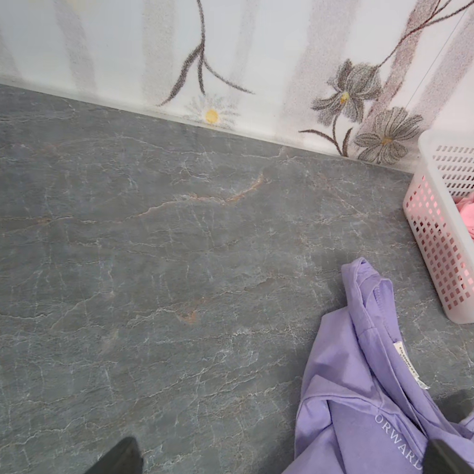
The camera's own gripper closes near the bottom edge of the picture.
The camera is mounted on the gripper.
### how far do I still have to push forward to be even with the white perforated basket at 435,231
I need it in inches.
Roughly 13.6in.

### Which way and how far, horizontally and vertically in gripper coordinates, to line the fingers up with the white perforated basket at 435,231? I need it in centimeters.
It's 21.2cm right and 5.5cm down.

